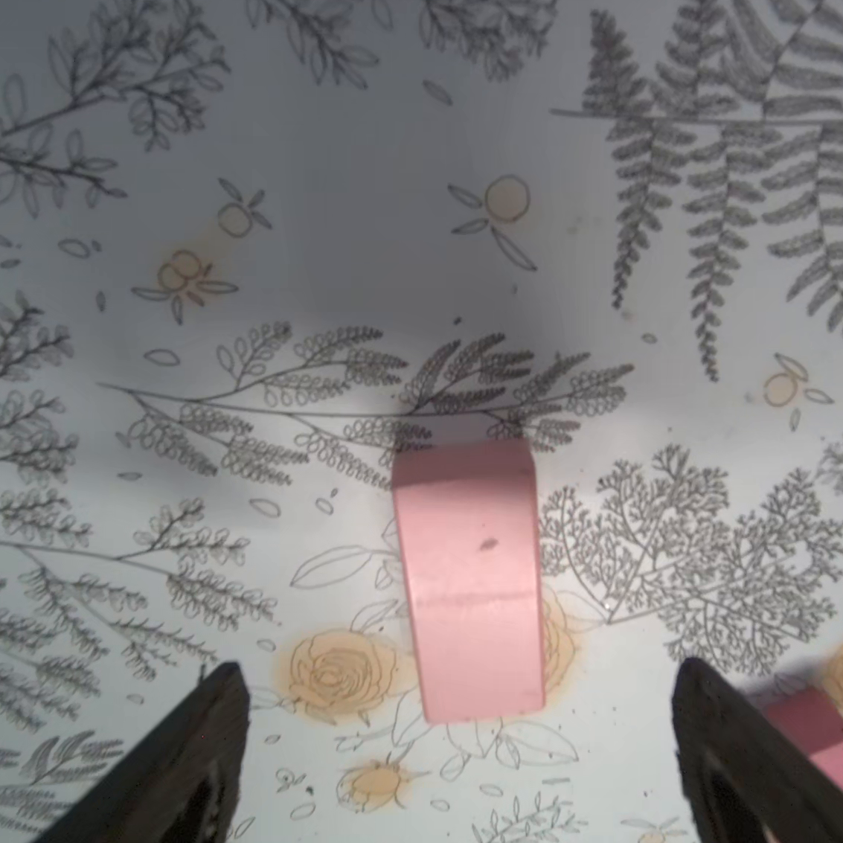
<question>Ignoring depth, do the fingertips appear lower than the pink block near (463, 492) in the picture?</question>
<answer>Yes.</answer>
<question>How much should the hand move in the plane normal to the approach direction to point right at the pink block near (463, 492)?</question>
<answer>Move the gripper 0.2 centimetres to the right and 2.8 centimetres up.</answer>
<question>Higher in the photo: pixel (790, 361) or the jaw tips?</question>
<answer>In the photo, pixel (790, 361) appears higher than the jaw tips.</answer>
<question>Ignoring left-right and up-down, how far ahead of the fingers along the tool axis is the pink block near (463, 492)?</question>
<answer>About 1.8 centimetres along the axis.</answer>
